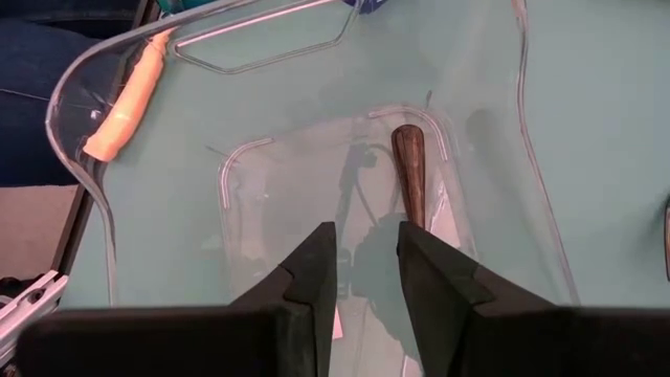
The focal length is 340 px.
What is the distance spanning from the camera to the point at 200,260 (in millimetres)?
223

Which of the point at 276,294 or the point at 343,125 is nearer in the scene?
the point at 276,294

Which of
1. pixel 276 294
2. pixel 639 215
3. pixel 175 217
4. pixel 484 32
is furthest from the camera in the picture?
pixel 175 217

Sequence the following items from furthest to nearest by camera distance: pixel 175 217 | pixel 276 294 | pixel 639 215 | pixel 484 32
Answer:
pixel 175 217, pixel 484 32, pixel 639 215, pixel 276 294

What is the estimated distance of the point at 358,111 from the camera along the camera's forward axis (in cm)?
21.7

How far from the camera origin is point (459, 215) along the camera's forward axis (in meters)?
0.20

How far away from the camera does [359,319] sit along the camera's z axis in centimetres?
19.9

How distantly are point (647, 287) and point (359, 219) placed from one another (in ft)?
0.50

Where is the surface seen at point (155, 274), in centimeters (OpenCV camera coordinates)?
(-11.9, 5.8, 22.7)

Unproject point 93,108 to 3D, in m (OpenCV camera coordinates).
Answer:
(-0.168, -0.056, 0.237)

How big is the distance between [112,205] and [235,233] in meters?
0.10

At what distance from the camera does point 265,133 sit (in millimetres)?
227

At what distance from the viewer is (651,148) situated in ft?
0.60

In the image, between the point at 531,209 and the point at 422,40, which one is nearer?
the point at 531,209

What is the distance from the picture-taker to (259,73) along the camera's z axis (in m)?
0.23

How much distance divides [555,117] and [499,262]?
0.09 metres

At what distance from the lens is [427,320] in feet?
0.27

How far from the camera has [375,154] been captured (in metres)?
0.21

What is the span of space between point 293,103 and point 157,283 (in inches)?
5.91

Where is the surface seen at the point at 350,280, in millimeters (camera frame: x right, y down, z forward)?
(10, 54, 203)

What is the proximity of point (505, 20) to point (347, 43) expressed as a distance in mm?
98

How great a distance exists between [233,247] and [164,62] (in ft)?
0.47
